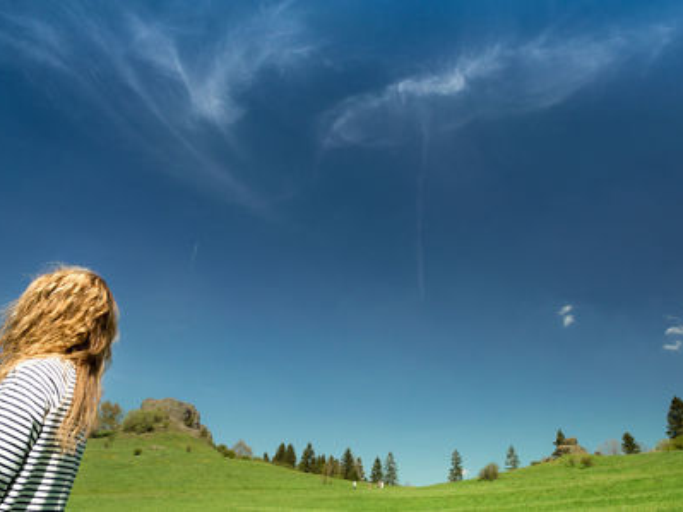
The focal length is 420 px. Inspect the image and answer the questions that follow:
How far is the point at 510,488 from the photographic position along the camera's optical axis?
31.0m

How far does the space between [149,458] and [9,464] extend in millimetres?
60384

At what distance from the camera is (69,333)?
245 centimetres

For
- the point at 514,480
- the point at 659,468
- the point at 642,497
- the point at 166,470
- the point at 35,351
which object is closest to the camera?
the point at 35,351

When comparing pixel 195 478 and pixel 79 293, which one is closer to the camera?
pixel 79 293

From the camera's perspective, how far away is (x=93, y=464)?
158 ft

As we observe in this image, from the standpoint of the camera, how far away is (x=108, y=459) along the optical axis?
167ft

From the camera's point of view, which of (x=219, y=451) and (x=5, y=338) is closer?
(x=5, y=338)

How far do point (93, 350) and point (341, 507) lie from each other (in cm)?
3179

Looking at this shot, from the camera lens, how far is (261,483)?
45453mm

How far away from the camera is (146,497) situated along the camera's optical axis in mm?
35415

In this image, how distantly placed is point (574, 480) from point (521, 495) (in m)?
6.26

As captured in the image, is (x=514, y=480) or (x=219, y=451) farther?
(x=219, y=451)

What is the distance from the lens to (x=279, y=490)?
4241 cm

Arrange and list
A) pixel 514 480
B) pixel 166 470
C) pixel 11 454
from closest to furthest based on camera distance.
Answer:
pixel 11 454
pixel 514 480
pixel 166 470

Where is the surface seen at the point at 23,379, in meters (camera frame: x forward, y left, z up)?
(2.15, 1.52, -0.59)

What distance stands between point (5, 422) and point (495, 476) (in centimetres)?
5163

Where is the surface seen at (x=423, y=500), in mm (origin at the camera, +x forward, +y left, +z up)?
(31152, -6239, -18077)

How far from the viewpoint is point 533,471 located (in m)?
45.3

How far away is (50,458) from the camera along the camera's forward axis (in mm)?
2207

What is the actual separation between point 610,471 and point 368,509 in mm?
19997

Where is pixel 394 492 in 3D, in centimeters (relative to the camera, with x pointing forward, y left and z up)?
(4248, -555, -2368)

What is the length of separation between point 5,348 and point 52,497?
0.89m
